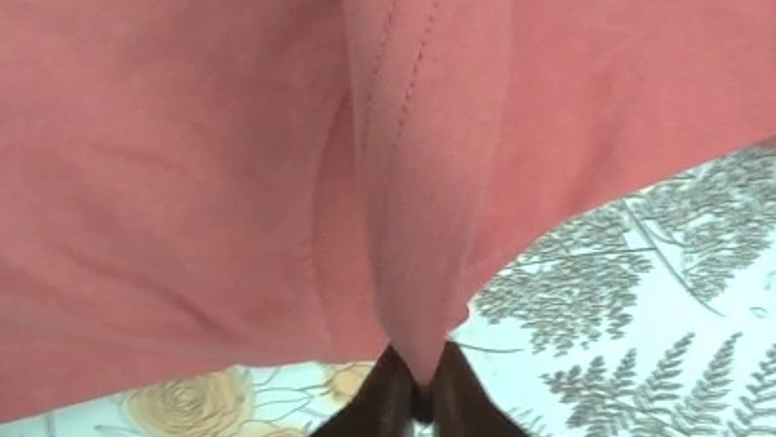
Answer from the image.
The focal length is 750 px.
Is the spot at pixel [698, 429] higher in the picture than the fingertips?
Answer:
No
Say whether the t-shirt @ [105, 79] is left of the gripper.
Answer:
Yes
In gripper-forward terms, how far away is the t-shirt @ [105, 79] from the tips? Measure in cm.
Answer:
8.5
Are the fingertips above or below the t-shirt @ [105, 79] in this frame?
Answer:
Below
